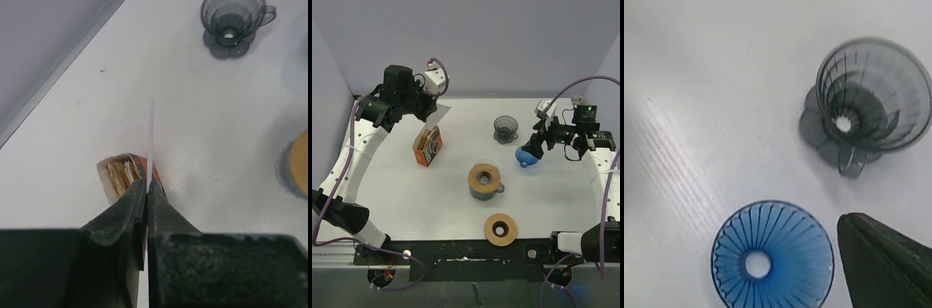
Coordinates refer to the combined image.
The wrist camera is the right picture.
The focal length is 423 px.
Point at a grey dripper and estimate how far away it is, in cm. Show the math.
Position in the image: (871, 104)
Edges: (818, 152), (914, 56)
Size in the image = √((914 − 818)² + (152 − 56)²) = 136 px
Actual size ≈ 12.2 cm
Distance = focal length × actual size ÷ size in the image = 423 × 12.2 ÷ 136 = 37.9 cm
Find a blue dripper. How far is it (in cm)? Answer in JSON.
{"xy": [772, 263], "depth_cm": 39.0}
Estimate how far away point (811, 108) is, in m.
0.425
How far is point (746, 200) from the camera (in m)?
0.406
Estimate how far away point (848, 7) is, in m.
0.468
